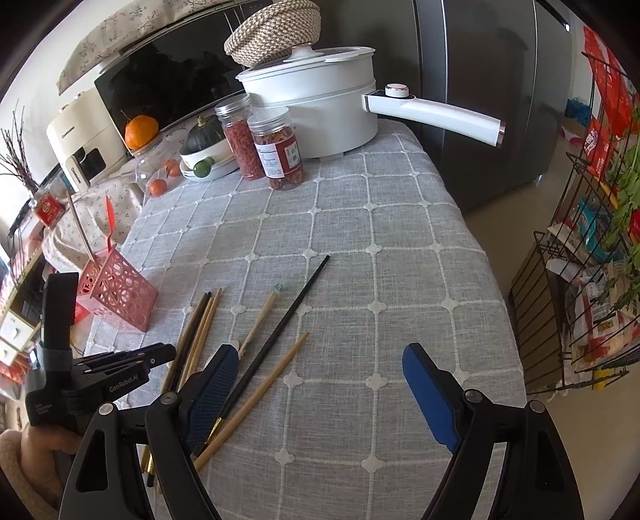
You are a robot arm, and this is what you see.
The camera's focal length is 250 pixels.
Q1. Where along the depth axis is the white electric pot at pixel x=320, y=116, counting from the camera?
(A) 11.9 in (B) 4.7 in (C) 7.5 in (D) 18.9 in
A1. A

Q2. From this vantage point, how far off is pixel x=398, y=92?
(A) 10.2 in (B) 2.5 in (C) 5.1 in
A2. A

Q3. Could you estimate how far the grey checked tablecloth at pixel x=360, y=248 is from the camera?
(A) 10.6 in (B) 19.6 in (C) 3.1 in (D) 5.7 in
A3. A

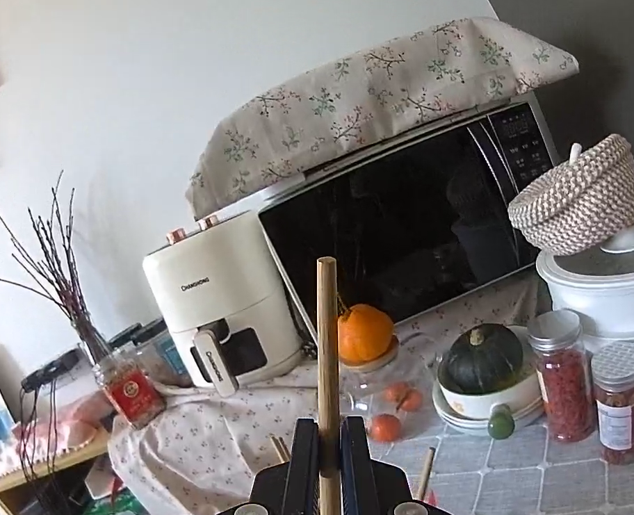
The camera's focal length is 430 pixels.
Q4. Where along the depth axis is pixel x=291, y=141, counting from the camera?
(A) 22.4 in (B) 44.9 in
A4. A

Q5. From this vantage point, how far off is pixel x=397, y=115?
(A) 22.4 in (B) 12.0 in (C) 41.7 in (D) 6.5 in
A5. A

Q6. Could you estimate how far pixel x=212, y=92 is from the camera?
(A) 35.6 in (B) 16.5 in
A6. A

